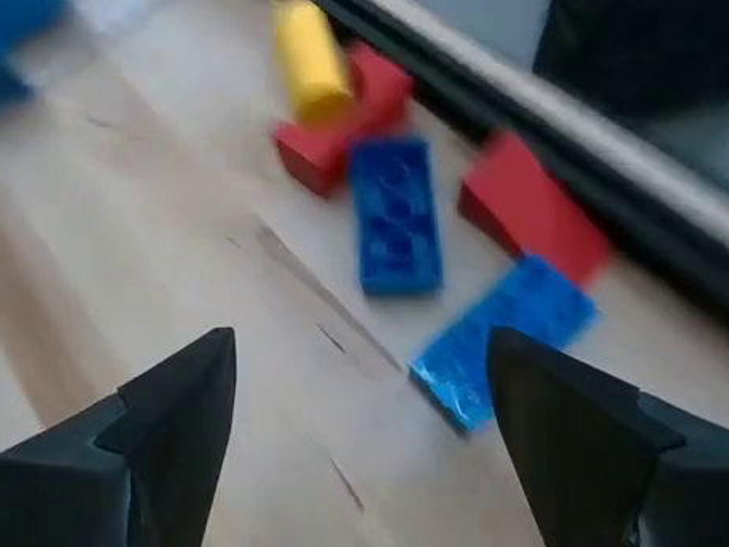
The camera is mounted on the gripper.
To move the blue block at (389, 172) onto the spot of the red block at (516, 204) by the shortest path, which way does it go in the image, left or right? Right
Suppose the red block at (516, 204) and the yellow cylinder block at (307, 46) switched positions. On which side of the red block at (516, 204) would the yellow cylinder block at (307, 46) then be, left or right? Right
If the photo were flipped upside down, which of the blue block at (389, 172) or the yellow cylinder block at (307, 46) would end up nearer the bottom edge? The yellow cylinder block
